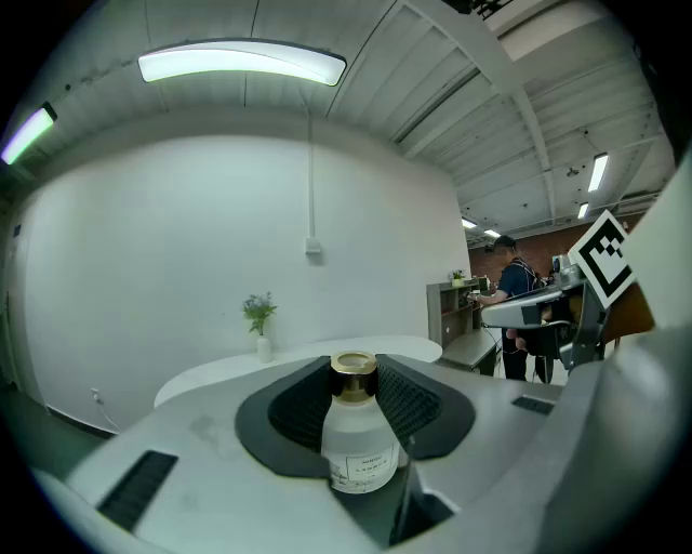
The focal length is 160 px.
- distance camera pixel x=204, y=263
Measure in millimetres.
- around 705 millimetres
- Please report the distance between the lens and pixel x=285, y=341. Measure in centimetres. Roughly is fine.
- around 84 centimetres
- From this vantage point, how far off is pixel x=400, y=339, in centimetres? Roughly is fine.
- around 84 centimetres
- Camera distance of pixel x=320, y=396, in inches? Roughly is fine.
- around 4 inches
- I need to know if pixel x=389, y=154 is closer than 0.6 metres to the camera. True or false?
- false
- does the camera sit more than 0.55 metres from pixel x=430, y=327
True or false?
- true
